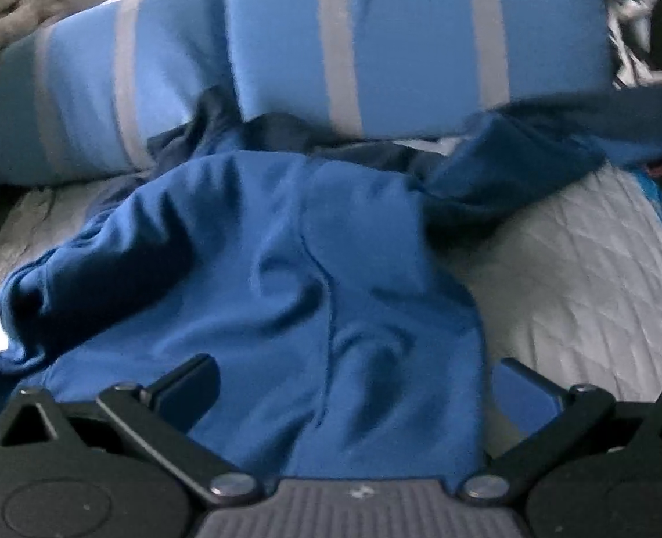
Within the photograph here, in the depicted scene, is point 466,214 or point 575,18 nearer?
point 466,214

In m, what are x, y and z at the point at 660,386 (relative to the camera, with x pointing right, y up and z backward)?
(0.255, -0.094, -0.259)

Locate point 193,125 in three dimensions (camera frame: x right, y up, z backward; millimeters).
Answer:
(-192, 197, -558)

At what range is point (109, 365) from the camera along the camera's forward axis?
367 mm

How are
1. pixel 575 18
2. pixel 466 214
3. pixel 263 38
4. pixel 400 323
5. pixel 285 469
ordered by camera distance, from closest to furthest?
1. pixel 285 469
2. pixel 400 323
3. pixel 466 214
4. pixel 575 18
5. pixel 263 38

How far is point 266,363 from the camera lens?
1.154 ft

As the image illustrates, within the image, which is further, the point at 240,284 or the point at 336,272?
the point at 240,284

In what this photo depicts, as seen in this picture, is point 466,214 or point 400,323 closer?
point 400,323

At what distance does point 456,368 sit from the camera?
0.289 meters

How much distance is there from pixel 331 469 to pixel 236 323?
0.192 metres

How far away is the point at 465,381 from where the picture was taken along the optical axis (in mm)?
264

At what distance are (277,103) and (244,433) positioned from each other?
19.17 inches

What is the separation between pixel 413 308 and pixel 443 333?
0.030m

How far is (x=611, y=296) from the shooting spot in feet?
1.088

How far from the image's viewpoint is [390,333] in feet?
1.094

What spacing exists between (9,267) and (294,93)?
21.57 inches

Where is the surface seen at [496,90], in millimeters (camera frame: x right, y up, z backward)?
(224, 245, -532)

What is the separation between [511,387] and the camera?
0.367ft

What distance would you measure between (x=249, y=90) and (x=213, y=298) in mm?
371

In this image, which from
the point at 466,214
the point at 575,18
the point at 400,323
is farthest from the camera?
the point at 575,18

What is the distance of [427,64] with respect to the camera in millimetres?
539

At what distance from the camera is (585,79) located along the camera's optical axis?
0.490 meters

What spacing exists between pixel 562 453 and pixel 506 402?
54mm
